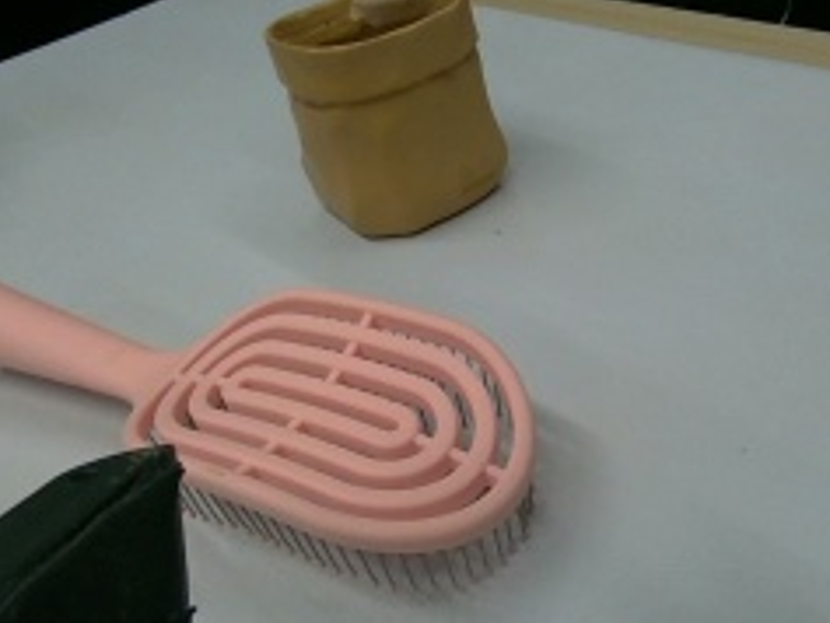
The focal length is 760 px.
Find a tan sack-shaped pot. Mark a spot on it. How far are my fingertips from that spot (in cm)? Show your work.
Where the fingertips would meet: at (535, 457), depth: about 11.2 cm
Tan sack-shaped pot: at (390, 106), depth: about 27.4 cm
Forward = object depth - fingertip depth = 27.4 - 11.2 = 16.2 cm
Right of the fingertips: about -3.9 cm
Down from the fingertips: about -11.7 cm
Straight-line distance = sqrt(forward^2 + right^2 + down^2) = sqrt(16.2^2 + (-3.9)^2 + (-11.7)^2) = 20.4 cm
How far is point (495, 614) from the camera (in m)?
0.19
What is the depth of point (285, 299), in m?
0.23
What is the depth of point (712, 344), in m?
0.24
